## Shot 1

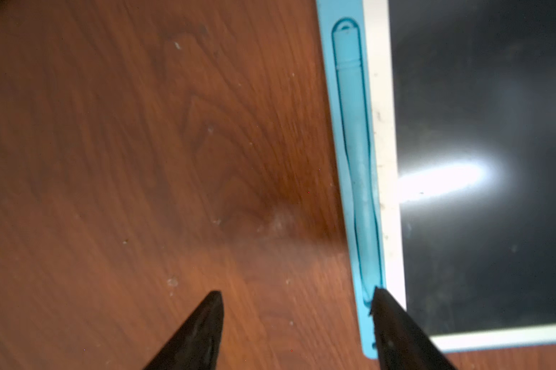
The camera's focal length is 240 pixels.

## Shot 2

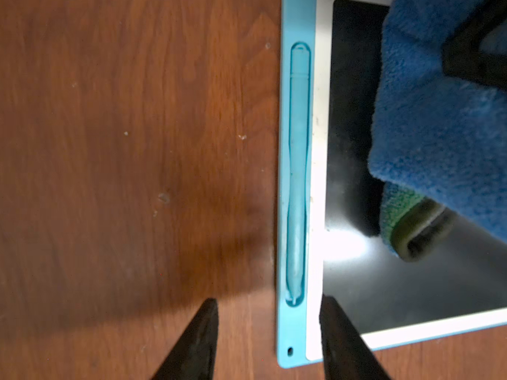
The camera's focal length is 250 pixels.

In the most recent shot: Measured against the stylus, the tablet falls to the right in the image.
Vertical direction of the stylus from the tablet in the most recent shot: up
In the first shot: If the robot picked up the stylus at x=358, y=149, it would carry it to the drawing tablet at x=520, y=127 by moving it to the right in the frame.
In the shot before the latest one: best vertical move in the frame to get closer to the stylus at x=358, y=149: up
